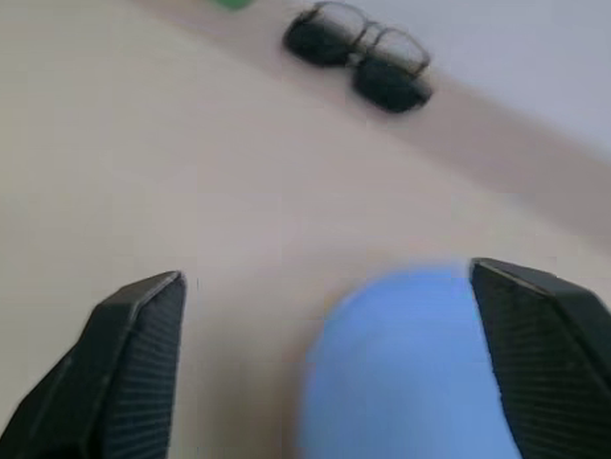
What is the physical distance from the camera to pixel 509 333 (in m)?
0.087

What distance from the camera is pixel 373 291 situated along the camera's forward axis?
0.225 meters

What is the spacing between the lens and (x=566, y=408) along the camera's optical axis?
7.0 cm

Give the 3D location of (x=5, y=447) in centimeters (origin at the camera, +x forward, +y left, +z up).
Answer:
(5.7, 3.4, -2.5)

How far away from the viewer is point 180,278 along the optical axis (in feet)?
0.332

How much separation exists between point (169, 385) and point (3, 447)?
0.105 ft

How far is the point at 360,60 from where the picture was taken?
1.562ft

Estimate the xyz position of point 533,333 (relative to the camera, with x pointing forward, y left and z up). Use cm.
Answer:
(7.9, -3.4, -1.6)

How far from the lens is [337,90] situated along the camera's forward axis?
45.2 centimetres

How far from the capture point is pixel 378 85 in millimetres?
453

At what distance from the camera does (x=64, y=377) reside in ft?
0.208

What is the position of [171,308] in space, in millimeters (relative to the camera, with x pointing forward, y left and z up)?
(91, 24, -14)

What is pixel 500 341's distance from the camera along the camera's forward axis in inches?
3.57
